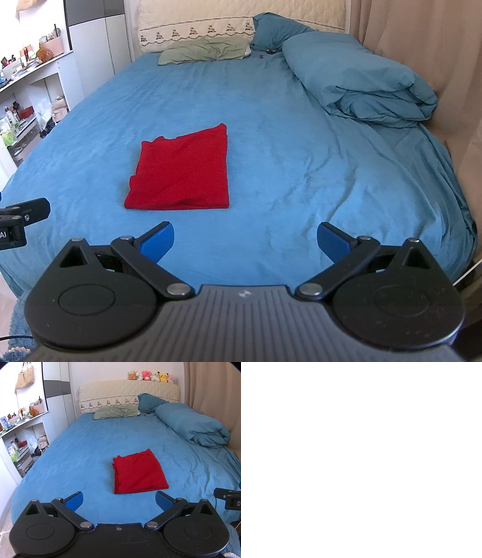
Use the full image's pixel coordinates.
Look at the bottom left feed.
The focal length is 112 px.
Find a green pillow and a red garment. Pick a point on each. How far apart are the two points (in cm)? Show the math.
Green pillow: pixel (116, 413), depth ≈ 140.1 cm
Red garment: pixel (139, 471), depth ≈ 52.0 cm
Difference across the image ≈ 77.0 cm
Depth difference = 140.1 - 52.0 = 88.1 cm
Straight-line distance = √(difference across the image² + depth difference²) = √(77.0² + 88.1²) = 117.0 cm
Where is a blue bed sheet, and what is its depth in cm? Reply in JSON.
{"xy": [84, 452], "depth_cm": 71.3}
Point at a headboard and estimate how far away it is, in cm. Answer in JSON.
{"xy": [120, 392], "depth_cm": 156.3}
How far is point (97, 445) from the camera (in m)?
0.784
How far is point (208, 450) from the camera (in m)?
0.637
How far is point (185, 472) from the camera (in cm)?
50.7
